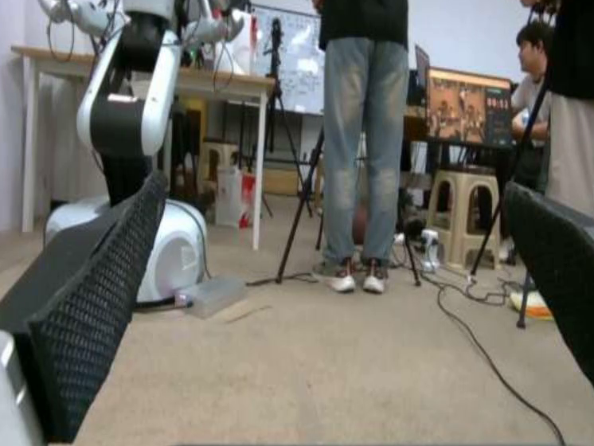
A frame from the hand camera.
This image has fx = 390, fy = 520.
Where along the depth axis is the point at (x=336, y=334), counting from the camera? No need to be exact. 1.2 m.
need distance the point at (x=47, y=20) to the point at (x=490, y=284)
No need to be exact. 2.5 m.
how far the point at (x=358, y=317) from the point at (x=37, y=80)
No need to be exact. 1.7 m.
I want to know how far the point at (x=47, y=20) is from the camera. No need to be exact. 2.1 m.
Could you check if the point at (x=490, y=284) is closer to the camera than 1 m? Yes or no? No.
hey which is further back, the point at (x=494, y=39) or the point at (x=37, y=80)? The point at (x=494, y=39).
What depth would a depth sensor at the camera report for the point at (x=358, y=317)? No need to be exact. 1.3 m.
